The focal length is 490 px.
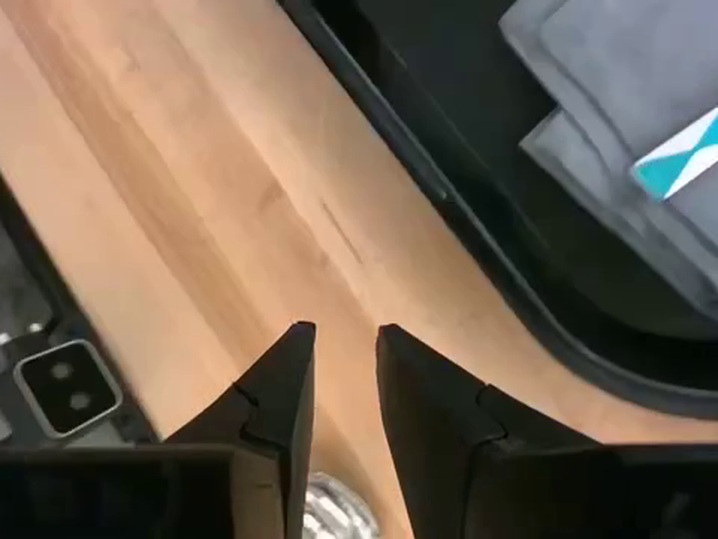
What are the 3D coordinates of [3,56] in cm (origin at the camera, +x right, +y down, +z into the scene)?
(-19.9, -12.0, 25.1)

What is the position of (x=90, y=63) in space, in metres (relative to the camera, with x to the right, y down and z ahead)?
(-0.139, -0.107, 0.236)

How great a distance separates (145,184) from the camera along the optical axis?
0.24 meters

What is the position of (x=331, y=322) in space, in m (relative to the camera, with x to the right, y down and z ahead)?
(-0.013, 0.025, 0.227)

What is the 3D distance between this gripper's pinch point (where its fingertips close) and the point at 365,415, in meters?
0.13

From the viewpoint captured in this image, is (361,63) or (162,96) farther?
(162,96)

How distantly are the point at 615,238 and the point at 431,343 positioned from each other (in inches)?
3.18

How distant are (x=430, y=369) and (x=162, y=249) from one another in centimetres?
19.8

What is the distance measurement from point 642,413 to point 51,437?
0.827 ft

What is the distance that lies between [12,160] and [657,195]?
12.27 inches

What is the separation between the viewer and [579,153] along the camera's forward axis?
0.580 ft

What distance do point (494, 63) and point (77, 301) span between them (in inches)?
9.64

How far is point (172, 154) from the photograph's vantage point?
233mm

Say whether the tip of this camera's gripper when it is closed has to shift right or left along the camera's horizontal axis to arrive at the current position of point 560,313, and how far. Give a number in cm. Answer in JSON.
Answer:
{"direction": "right", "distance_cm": 7.3}

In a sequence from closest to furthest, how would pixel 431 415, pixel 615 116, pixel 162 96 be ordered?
pixel 431 415 < pixel 615 116 < pixel 162 96

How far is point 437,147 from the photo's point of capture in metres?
0.19

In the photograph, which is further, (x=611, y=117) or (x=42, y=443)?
(x=42, y=443)

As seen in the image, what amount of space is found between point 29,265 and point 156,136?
11.5cm

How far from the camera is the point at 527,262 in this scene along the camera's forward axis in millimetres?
189

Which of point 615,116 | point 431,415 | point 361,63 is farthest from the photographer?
point 361,63

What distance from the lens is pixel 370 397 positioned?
0.23 meters

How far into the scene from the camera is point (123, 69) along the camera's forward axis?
23.1 cm

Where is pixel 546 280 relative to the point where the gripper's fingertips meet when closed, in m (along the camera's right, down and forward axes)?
(0.071, -0.014, 0.080)

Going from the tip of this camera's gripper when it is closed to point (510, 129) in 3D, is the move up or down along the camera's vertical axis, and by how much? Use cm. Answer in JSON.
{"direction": "up", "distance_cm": 7.1}

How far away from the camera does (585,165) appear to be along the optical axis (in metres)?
0.18

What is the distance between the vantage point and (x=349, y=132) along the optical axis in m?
0.21

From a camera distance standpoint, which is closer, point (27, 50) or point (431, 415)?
point (431, 415)
